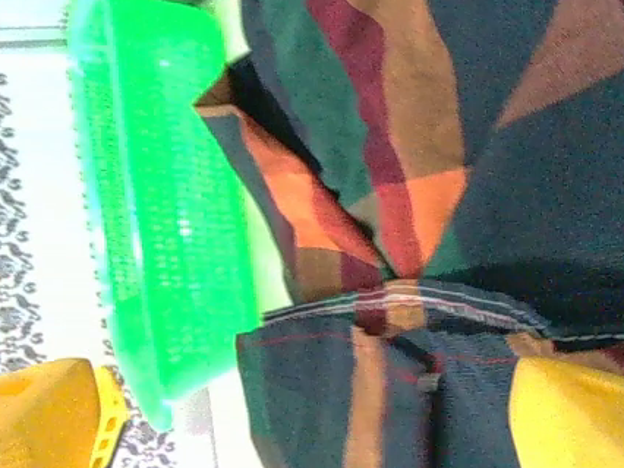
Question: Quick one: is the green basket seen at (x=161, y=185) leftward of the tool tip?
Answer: yes

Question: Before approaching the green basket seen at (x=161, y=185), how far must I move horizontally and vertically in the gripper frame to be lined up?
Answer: 10.3 centimeters to the left, 12.7 centimeters down

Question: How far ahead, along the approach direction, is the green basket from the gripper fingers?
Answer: 31.7 centimeters

